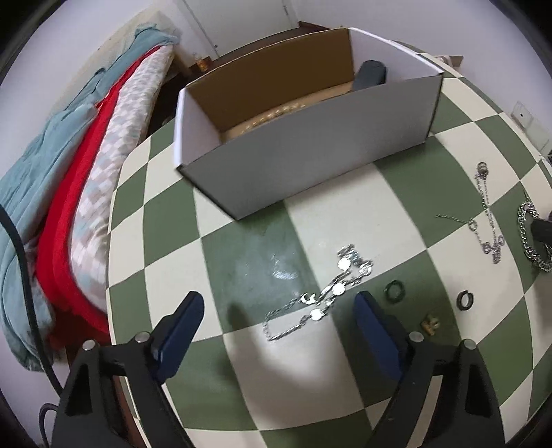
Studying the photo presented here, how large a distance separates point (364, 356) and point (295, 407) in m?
0.057

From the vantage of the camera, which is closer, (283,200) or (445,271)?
(445,271)

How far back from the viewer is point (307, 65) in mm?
163

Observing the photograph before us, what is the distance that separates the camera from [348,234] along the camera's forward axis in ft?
0.444

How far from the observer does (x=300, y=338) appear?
0.121m

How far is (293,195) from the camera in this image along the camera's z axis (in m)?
0.158

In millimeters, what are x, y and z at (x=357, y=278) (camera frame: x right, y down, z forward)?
(50, 28, 124)

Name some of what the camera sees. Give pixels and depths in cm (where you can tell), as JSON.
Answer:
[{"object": "dark watch", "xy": [369, 74], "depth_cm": 11.4}, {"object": "beaded bracelet", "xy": [272, 115]}, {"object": "white cardboard box", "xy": [309, 152], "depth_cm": 12.1}, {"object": "thin silver disc chain", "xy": [321, 296]}]

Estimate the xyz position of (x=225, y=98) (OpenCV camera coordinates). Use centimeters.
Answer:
(-5.2, -13.6, 17.5)

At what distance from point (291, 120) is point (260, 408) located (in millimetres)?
179

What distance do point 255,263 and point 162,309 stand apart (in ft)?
0.321

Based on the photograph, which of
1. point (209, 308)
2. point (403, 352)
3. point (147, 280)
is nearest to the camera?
point (403, 352)

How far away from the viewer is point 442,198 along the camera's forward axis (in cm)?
12.1

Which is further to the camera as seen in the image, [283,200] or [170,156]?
[170,156]

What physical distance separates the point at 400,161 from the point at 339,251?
0.091 meters

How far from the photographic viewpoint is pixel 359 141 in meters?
0.122

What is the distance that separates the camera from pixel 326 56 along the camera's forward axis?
155 mm

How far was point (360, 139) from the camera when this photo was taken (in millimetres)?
120
